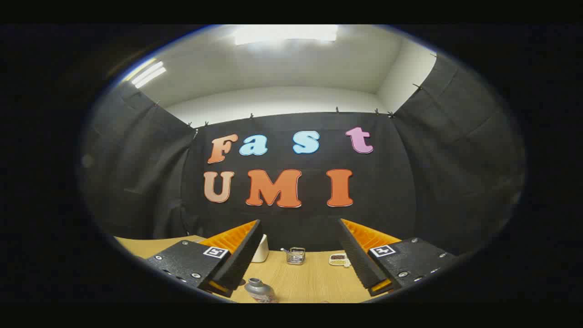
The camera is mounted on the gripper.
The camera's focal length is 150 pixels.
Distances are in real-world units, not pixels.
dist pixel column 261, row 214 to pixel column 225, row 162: 19.6 inches.
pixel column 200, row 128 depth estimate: 44.3 inches.
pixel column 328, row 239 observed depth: 32.5 inches.
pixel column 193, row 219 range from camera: 35.7 inches.
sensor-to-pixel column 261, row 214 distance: 35.4 inches.
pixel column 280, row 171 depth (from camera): 37.3 inches.
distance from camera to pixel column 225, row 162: 39.7 inches.
